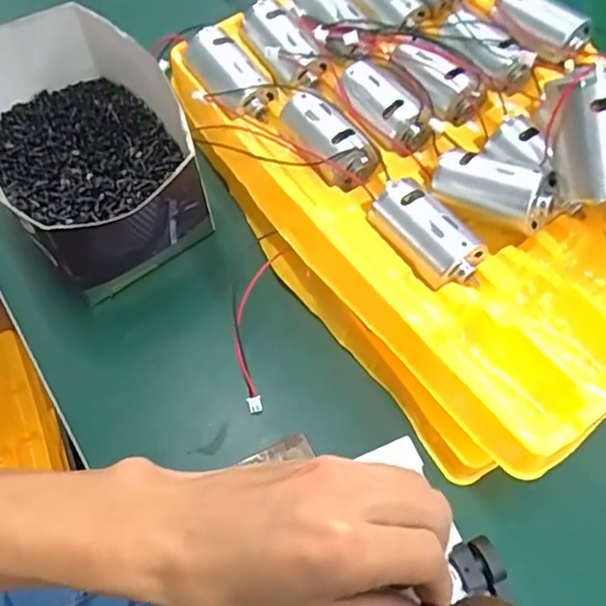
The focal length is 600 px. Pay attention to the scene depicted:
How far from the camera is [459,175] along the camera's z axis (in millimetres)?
320

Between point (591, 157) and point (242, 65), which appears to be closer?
point (591, 157)

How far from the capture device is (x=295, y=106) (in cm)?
35.2

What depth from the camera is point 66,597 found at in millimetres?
392

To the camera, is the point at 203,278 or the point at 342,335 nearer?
the point at 342,335

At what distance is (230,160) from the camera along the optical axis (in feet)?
1.19

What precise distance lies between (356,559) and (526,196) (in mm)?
198

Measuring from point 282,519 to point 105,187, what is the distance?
238 mm

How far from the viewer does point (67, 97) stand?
39.3 cm

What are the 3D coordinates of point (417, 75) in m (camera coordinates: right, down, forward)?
(0.070, -0.140, 0.369)

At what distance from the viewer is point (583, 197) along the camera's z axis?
290mm

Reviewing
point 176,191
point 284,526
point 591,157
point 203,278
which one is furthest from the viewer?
point 203,278

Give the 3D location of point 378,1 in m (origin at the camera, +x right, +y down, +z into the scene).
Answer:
(0.050, -0.202, 0.402)

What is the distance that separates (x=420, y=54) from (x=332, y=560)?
0.980ft

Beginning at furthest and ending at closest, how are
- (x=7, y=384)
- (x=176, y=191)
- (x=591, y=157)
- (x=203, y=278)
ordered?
(x=7, y=384)
(x=203, y=278)
(x=176, y=191)
(x=591, y=157)

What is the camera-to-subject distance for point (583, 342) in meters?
0.30

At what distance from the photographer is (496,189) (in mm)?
311

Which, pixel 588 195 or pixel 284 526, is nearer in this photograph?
pixel 284 526

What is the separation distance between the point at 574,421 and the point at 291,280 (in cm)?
17.2

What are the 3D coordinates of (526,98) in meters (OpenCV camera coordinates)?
(0.138, -0.126, 0.371)

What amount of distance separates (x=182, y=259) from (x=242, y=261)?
3.9 centimetres

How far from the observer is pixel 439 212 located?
30.7cm

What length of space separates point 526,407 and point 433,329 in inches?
2.27
